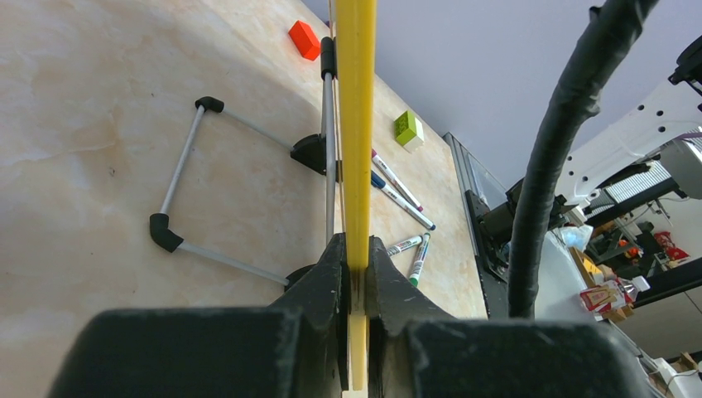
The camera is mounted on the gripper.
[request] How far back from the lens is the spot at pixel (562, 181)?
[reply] 52.2 centimeters
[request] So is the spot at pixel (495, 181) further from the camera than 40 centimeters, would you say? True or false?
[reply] True
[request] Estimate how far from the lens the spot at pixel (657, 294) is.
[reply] 354.8 centimeters
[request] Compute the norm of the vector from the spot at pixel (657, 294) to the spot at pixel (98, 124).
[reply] 470.9 centimeters
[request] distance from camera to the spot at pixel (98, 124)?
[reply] 23.2 centimeters
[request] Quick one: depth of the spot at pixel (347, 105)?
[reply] 7.3 centimeters
